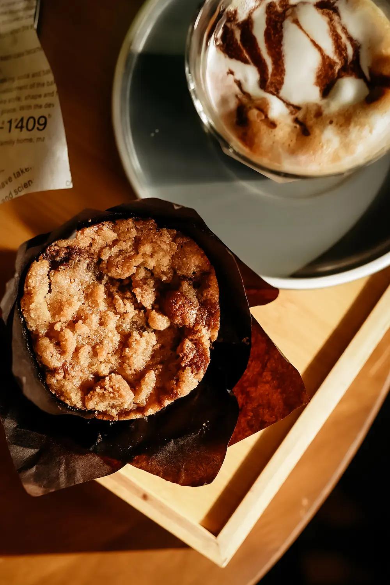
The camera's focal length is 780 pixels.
depth at the point at (304,324): 32 cm
depth at the point at (266,455): 32 cm
depth at the muffin: 28 cm
depth at the point at (364,399): 34 cm
depth at the point at (172,350): 29 cm
Distance (the point at (304,324), the muffin at (122,317)): 8 cm
